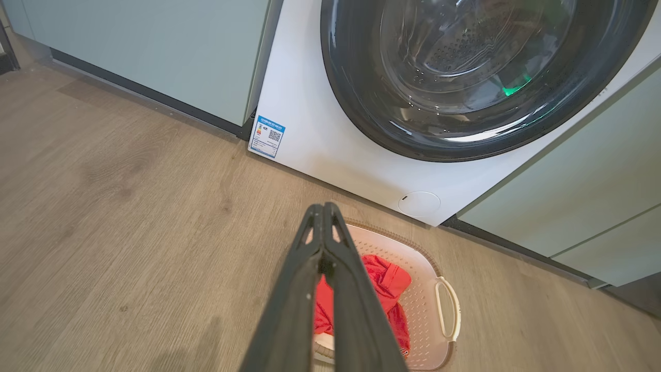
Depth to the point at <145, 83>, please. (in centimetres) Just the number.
58.5
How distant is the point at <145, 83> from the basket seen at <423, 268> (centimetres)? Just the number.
75.1
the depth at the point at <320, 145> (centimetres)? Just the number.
62.0
